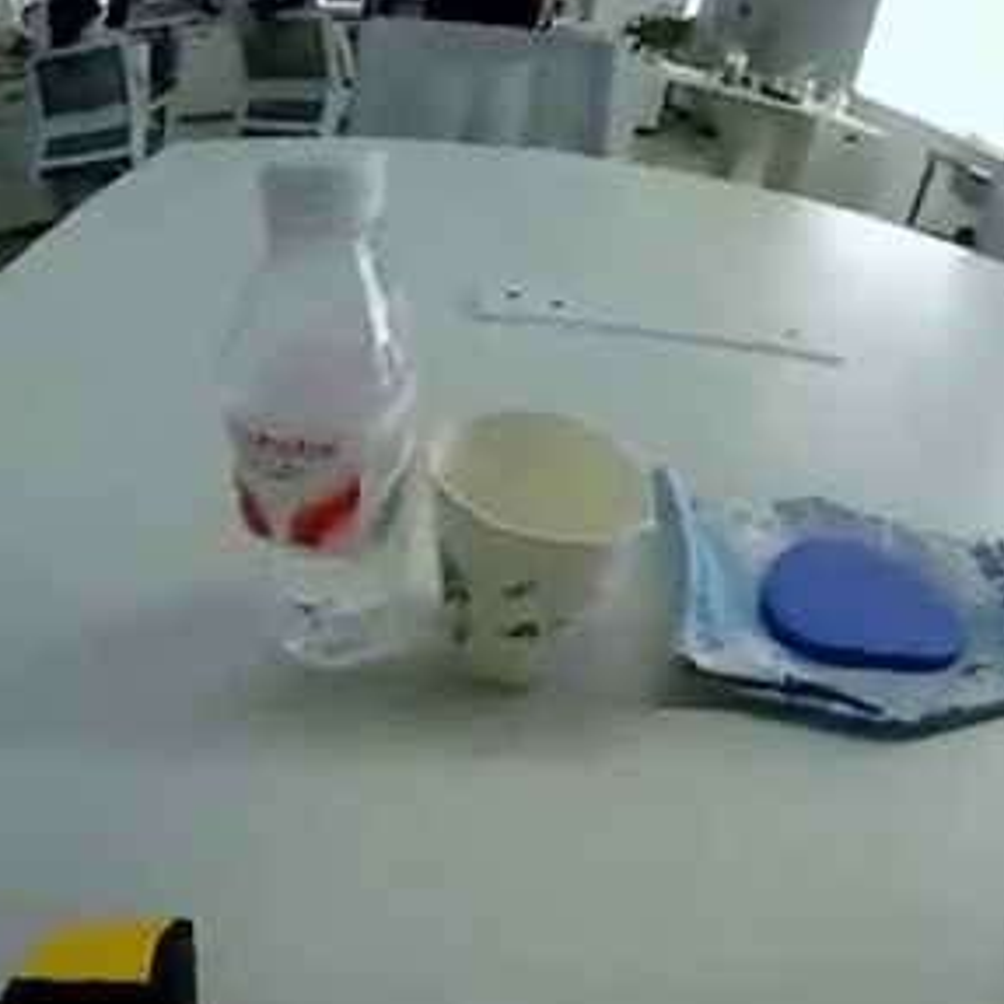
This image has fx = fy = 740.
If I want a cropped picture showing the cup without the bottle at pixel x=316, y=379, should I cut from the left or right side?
Left.

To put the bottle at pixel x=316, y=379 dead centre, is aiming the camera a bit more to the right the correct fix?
No.

